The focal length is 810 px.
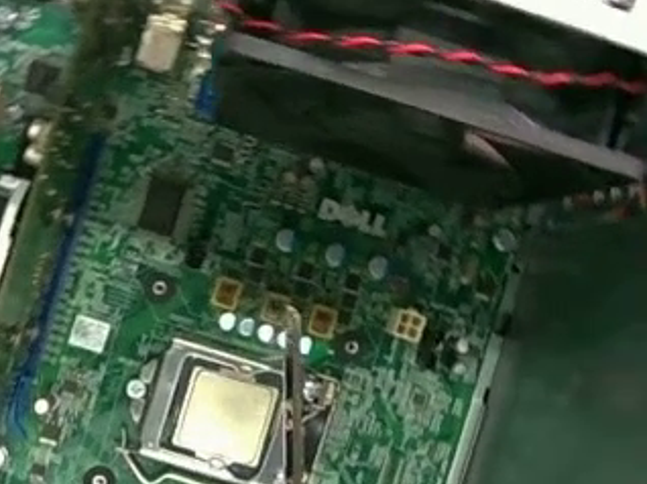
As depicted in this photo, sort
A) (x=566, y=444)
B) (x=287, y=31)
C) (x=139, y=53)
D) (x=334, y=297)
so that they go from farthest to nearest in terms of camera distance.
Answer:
(x=334, y=297)
(x=139, y=53)
(x=566, y=444)
(x=287, y=31)

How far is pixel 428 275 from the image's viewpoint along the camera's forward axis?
12.20 inches

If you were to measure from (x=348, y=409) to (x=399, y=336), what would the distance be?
1.32 inches

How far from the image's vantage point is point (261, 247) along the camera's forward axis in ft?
0.987

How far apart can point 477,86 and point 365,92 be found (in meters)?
0.022

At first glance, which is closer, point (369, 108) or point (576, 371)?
point (369, 108)

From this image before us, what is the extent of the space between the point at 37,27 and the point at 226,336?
134 mm

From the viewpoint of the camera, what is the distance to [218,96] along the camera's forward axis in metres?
0.217

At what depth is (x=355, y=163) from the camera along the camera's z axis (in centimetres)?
25.3

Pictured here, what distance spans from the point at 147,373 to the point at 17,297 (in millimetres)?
69

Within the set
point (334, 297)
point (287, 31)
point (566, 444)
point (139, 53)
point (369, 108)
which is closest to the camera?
point (287, 31)

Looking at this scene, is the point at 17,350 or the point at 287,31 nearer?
the point at 287,31

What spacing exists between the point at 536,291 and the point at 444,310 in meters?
0.034

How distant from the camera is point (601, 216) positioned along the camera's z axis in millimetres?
276

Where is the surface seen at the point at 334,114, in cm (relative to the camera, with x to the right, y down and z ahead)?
(0.2, -3.1, 20.2)

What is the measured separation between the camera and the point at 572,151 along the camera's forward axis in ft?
0.547

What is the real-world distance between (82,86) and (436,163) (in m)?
0.106

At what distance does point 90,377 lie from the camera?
0.952ft

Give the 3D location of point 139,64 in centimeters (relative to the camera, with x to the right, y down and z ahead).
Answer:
(-6.8, -6.6, 29.6)

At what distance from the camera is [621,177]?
173 millimetres

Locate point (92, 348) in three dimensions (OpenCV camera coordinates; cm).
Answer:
(-8.5, 3.9, 29.1)

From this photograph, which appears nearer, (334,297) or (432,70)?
(432,70)

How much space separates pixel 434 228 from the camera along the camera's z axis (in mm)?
301
